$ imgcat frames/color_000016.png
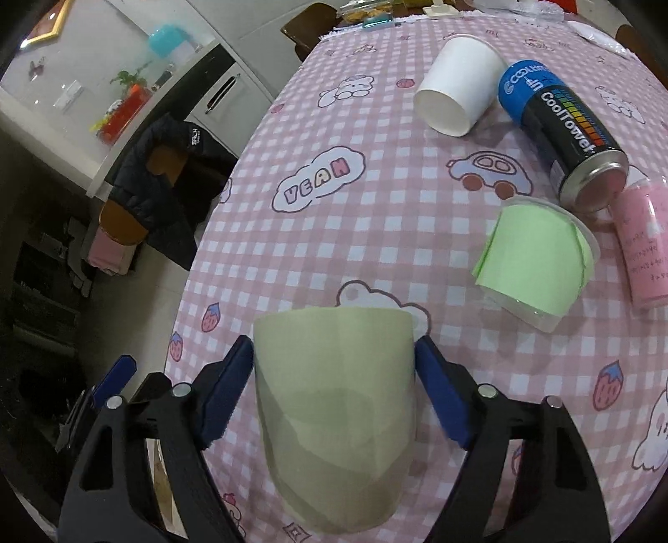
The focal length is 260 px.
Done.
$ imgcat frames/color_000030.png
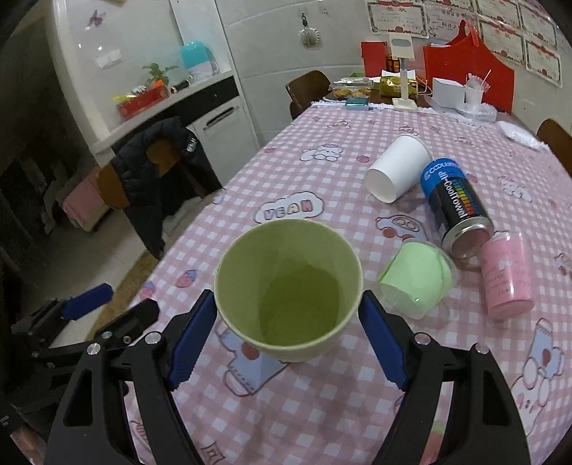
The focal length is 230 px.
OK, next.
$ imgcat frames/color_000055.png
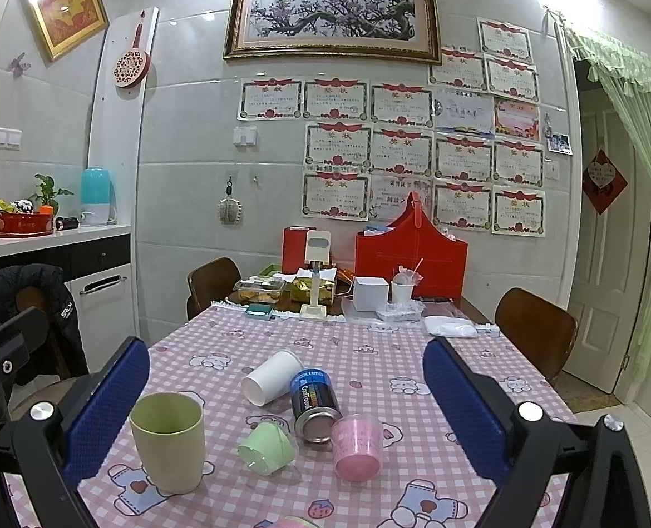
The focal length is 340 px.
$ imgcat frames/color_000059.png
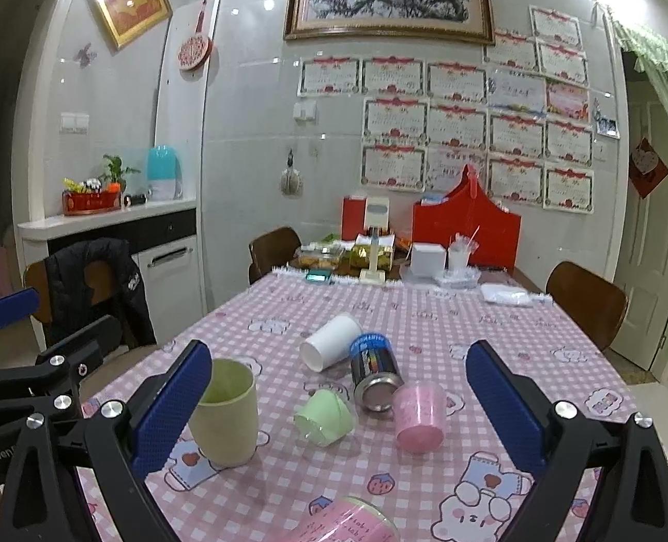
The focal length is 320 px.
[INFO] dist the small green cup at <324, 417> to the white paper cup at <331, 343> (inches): 6.5
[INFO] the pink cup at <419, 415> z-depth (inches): 12.4
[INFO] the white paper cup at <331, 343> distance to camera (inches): 18.7
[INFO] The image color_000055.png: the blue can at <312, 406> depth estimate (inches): 16.7
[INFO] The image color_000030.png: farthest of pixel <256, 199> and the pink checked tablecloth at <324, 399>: pixel <256, 199>
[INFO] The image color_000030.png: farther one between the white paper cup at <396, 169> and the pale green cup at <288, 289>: white paper cup
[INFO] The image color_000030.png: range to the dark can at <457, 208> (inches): 7.0
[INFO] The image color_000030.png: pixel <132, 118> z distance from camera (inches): 28.9
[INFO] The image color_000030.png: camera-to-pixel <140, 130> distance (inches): 30.6
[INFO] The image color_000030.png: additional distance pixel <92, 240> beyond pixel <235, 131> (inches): 21.1
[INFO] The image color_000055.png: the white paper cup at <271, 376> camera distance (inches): 20.2
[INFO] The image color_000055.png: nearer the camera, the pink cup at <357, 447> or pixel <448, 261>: pink cup at <357, 447>
